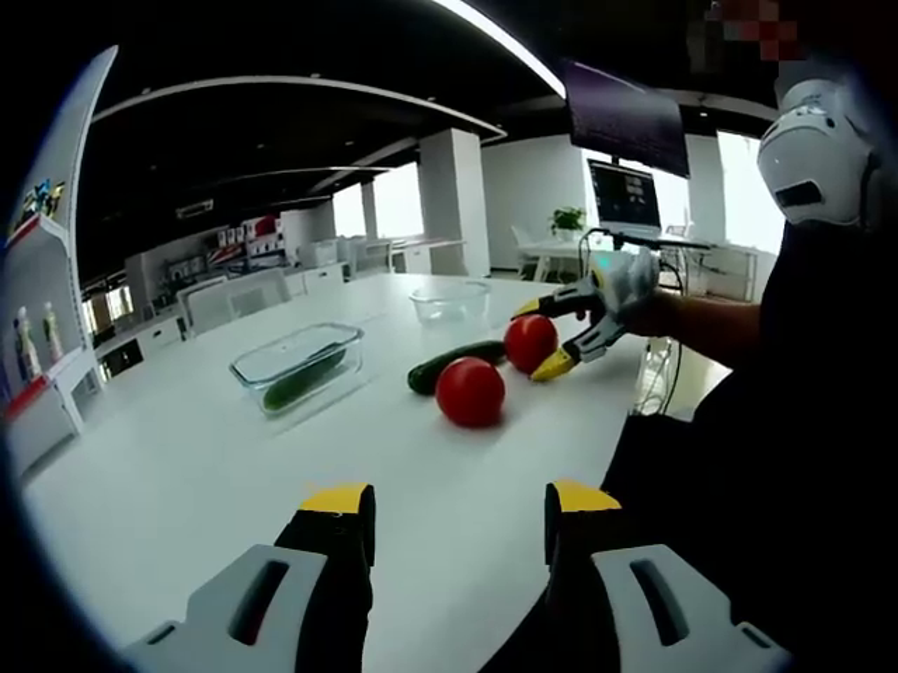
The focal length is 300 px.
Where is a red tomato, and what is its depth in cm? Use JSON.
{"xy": [469, 384], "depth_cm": 28.3}
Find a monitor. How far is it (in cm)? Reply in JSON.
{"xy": [625, 119], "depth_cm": 63.4}
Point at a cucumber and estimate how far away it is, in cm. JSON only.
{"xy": [300, 382], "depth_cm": 33.1}
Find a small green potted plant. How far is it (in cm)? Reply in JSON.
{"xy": [568, 220], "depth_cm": 264.5}
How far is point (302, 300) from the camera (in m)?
1.000
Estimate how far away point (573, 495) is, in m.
0.090
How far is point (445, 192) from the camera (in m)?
4.088
